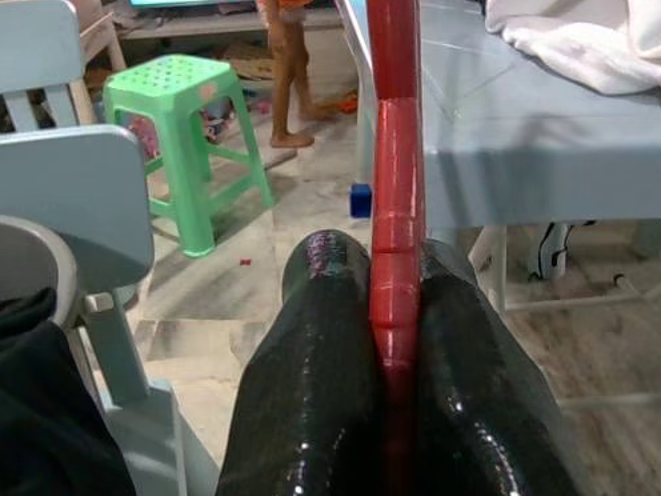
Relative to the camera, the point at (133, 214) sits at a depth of 59.1 cm.
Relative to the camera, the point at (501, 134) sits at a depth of 25.9 cm.
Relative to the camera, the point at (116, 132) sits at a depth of 55.1 cm.
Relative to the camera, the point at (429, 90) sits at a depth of 31.3 cm.
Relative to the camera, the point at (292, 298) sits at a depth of 7.6 cm.
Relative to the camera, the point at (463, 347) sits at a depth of 6.2 cm.
